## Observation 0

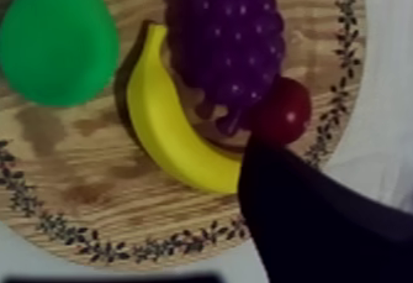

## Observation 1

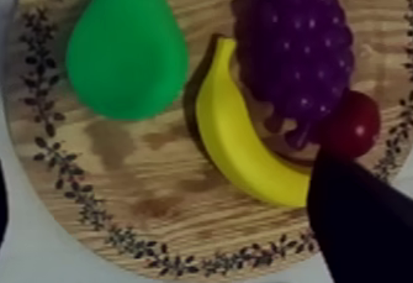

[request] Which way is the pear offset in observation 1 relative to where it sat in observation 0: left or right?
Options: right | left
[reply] right
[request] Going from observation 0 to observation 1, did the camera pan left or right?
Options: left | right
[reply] left
